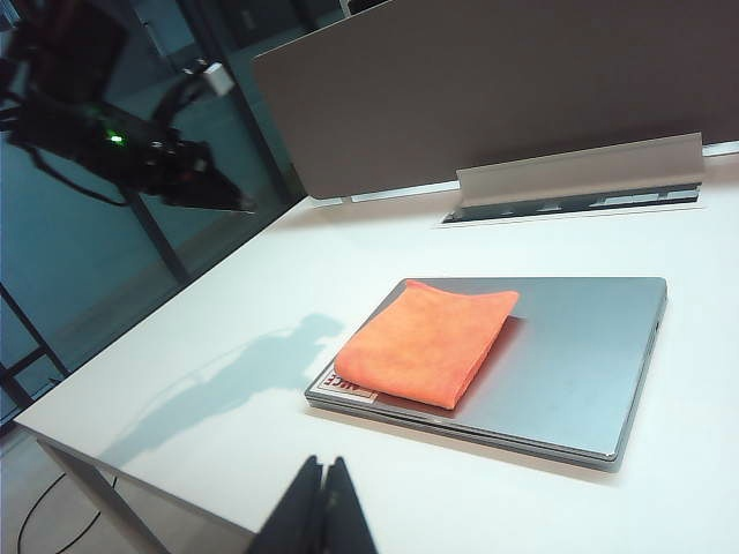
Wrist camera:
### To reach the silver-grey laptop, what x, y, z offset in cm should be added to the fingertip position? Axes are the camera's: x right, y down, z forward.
16.1, 6.0, 35.1

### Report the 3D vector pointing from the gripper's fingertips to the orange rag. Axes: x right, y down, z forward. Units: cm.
5.9, 3.7, 44.4

